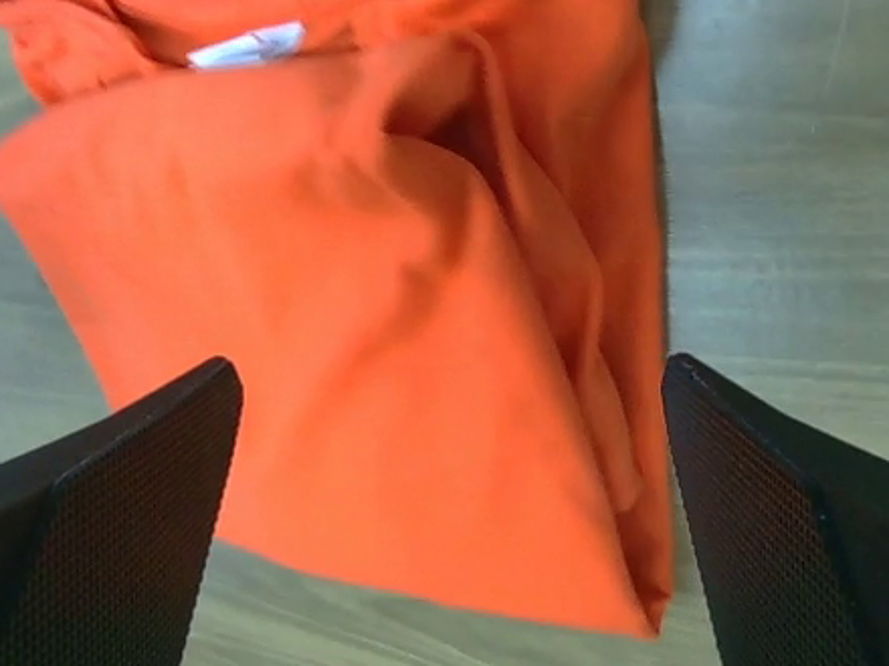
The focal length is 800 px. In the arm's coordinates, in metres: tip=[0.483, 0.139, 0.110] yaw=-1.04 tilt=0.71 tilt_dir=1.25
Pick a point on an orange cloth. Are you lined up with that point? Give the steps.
Orange cloth: pixel (399, 216)
Where the gripper would land, going straight down: (569, 271)
Error right in the image: about -0.033 m
Error up in the image: about 0.017 m
Image right, in the arm's axes = (cos(yaw), sin(yaw)) = (cos(-1.04), sin(-1.04)) = (0.506, -0.862)
Image up, in the arm's axes = (-sin(yaw), cos(yaw)) = (0.862, 0.506)
Move = error right * image right + error up * image up = -0.033 * (0.506, -0.862) + 0.017 * (0.862, 0.506) = (-0.002, 0.037) m
Goal = tip + move = (0.483, 0.139) + (-0.002, 0.037) = (0.481, 0.176) m
Length of the move = sqrt((-0.002)^2 + 0.037^2) = 0.037 m
Lined up (within 0.02 m)? 0.037 >= 0.02, so no
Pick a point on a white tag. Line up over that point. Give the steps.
White tag: pixel (263, 45)
Where the gripper would land, going straight down: (569, 271)
Error right in the image: about -0.106 m
Error up in the image: about 0.050 m
Image right, in the arm's axes = (cos(yaw), sin(yaw)) = (cos(-1.04), sin(-1.04)) = (0.506, -0.862)
Image up, in the arm's axes = (-sin(yaw), cos(yaw)) = (0.862, 0.506)
Move = error right * image right + error up * image up = -0.106 * (0.506, -0.862) + 0.050 * (0.862, 0.506) = (-0.011, 0.117) m
Goal = tip + move = (0.483, 0.139) + (-0.011, 0.117) = (0.472, 0.256) m
Length of the move = sqrt((-0.011)^2 + 0.117^2) = 0.118 m
Lined up to begin with (within 0.02 m)? 0.118 >= 0.02, so no
